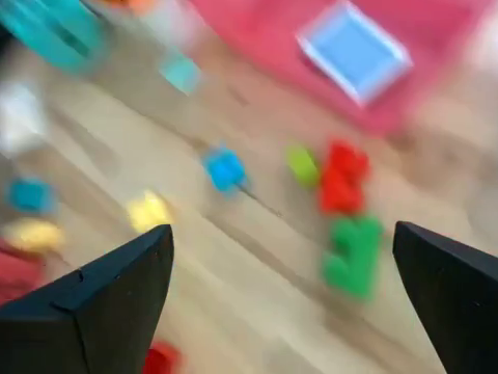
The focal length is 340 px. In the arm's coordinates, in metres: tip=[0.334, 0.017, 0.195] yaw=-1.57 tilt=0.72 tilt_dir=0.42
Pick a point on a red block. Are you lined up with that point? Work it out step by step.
Red block: at (163, 357)
Spot straight below the gripper: (347, 267)
Offset right in the picture: about -0.163 m
Offset up in the picture: about -0.077 m
Picture right, in the arm's axes = (cos(yaw), sin(yaw)) = (cos(-1.57), sin(-1.57)) = (0.001, -1.000)
Picture up, in the arm's axes = (-sin(yaw), cos(yaw)) = (1.000, 0.001)
Move = offset right * picture right + offset up * picture up = -0.163 * (0.001, -1.000) + (-0.077) * (1.000, 0.001) = (-0.077, 0.163) m
Target = tip + move = (0.334, 0.017) + (-0.077, 0.163) = (0.257, 0.180) m
Length of the move = sqrt((-0.077)^2 + 0.163^2) = 0.180 m
Lined up (within 0.02 m)? 0.180 >= 0.02, so no
